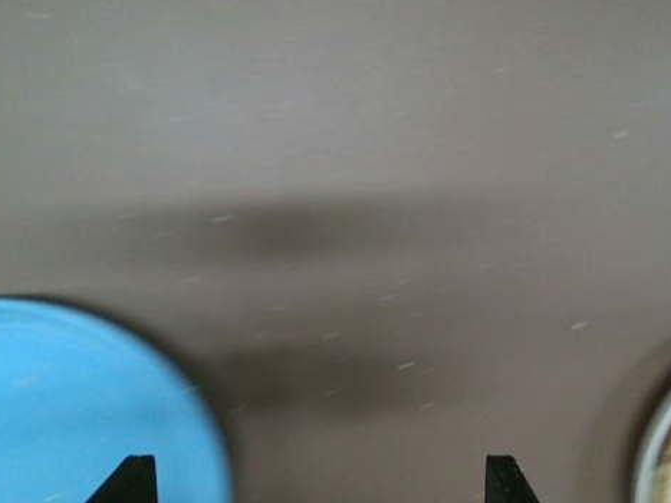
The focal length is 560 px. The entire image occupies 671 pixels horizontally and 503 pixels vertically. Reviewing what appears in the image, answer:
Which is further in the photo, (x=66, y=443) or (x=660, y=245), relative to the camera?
(x=660, y=245)

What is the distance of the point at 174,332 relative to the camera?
0.942 ft

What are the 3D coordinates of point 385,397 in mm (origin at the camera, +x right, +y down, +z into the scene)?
(28, 81, 309)

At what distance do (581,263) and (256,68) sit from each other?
0.675ft

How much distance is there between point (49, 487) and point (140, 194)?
157 mm

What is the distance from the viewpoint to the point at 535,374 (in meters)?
0.318

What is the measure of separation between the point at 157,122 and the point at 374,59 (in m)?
0.111

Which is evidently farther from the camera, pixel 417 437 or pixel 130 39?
pixel 417 437

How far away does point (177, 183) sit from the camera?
0.276 metres

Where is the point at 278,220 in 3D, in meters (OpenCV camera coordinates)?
(-0.029, -0.016, 0.285)

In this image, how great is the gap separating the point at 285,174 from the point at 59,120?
10.8 cm

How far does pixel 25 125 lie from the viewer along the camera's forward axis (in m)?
0.264

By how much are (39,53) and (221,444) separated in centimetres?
21.2

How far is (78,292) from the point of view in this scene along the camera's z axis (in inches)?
10.95

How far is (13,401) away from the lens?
275 millimetres

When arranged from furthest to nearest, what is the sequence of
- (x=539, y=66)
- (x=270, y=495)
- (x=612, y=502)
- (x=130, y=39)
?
1. (x=612, y=502)
2. (x=270, y=495)
3. (x=539, y=66)
4. (x=130, y=39)

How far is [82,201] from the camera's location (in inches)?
10.71

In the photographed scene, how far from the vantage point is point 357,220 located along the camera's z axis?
29.0 centimetres

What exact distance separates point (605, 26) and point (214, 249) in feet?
0.775

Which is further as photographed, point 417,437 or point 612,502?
point 612,502

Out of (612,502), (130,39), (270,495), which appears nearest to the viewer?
(130,39)

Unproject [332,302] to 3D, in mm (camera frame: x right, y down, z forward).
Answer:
(-1, 27, 296)

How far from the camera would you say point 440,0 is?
0.909 feet
